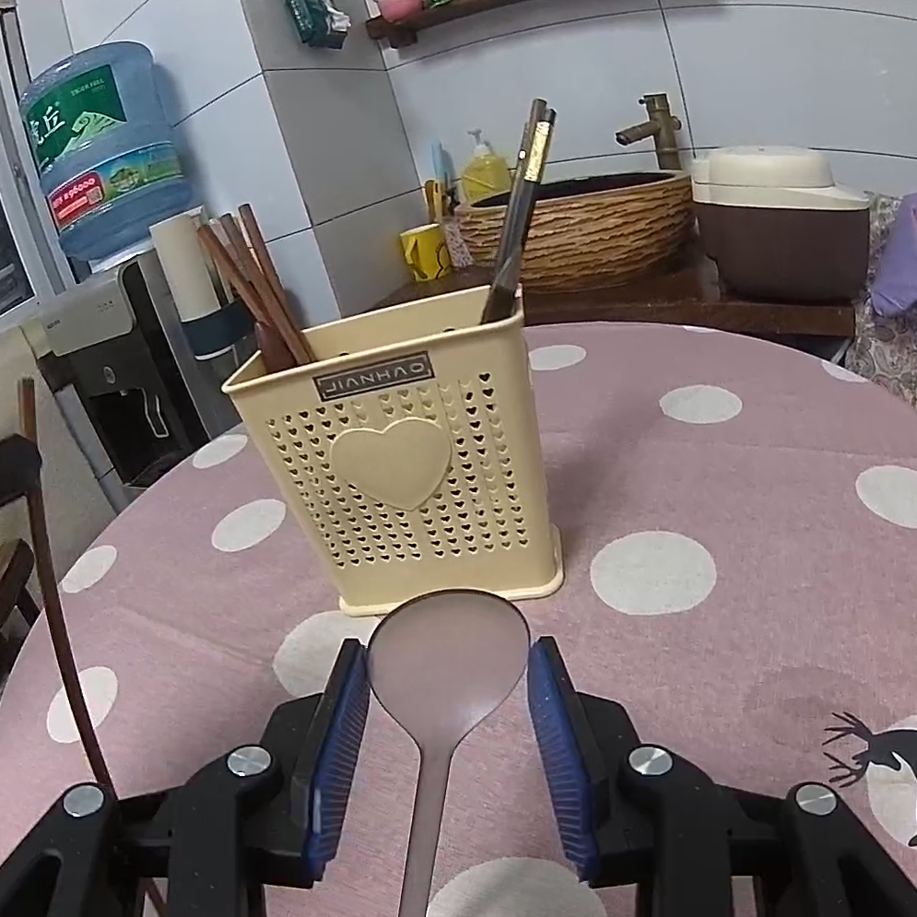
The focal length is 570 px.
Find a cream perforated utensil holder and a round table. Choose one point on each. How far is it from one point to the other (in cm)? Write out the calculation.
Cream perforated utensil holder: pixel (409, 460), depth ~ 26.3 cm
Round table: pixel (798, 580), depth ~ 26.3 cm
Gap in the image plane ~ 21.5 cm
Depth gap = 26.3 - 26.3 = 0.0 cm
Total distance = sqrt(gap in the image plane**2 + depth gap**2) = sqrt(21.5**2 + 0.0**2) = 21.5 cm
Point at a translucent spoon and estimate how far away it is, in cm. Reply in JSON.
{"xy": [441, 699], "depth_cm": 12.4}
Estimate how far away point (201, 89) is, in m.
0.731
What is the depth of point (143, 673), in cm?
33.4
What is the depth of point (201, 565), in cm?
42.3
